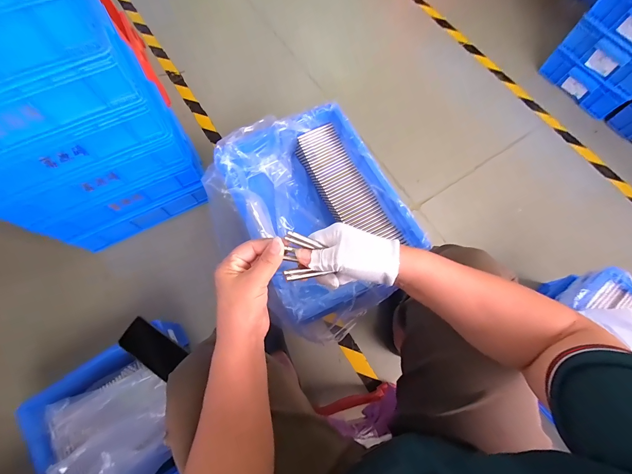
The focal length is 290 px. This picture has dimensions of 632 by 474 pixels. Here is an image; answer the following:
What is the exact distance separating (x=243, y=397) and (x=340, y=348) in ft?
1.75

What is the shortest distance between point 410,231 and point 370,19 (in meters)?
1.22

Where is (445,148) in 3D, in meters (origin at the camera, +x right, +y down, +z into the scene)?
(0.610, -0.416, 1.373)

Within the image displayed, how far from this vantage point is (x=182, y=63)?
1069 mm

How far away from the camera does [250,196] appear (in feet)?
2.02

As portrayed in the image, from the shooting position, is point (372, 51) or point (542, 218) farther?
point (372, 51)

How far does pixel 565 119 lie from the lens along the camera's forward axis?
1077 millimetres

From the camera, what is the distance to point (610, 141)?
1.02m

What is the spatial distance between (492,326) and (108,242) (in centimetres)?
94.1

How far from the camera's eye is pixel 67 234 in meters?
0.73

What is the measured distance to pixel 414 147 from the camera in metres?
1.48

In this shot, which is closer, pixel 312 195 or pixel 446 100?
pixel 312 195

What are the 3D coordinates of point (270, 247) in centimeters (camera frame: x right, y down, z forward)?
(-5.1, 1.2, 32.9)

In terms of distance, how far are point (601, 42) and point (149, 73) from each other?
1.42m

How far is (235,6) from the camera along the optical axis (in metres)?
0.97

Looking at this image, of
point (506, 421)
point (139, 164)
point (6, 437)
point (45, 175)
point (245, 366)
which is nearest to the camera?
point (245, 366)

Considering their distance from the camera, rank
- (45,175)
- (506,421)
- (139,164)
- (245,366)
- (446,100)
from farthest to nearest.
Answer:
(446,100), (139,164), (45,175), (506,421), (245,366)

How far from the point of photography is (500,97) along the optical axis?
109.9 centimetres

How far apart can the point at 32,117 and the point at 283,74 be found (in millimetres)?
761

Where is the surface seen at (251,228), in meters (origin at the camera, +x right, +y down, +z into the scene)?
(-0.126, -0.016, 0.572)

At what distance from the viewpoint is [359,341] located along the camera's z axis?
2.642 ft

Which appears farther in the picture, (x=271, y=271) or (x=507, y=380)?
(x=507, y=380)

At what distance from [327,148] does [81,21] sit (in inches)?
18.53
